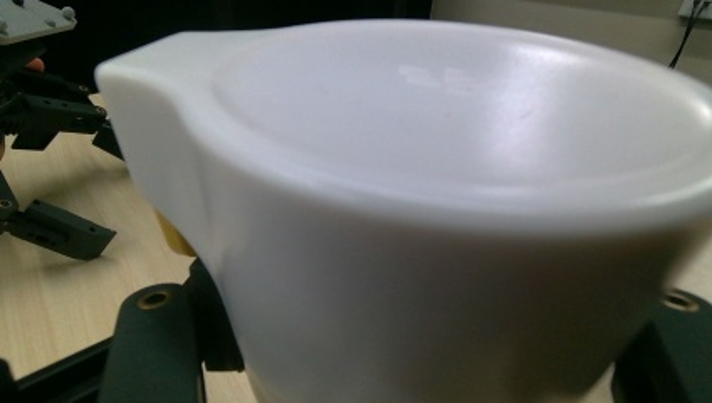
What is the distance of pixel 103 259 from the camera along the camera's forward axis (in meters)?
0.18

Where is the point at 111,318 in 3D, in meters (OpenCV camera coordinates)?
(-0.104, 0.050, 0.154)

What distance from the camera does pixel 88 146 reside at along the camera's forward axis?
0.28 meters

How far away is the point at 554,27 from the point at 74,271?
1.57m

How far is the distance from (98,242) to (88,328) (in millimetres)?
46

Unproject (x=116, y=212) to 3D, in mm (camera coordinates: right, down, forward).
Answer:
(-140, 7, 213)

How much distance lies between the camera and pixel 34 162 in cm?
25.9

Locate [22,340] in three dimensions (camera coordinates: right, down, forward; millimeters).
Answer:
(-133, 55, 145)

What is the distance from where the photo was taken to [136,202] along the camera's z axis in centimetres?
22.1

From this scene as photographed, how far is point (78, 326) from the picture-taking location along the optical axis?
15.0 centimetres

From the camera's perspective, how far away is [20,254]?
18.3 cm

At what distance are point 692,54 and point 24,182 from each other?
1.55m

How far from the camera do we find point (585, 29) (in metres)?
1.24

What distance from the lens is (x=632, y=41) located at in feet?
3.83

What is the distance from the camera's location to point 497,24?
1.44m
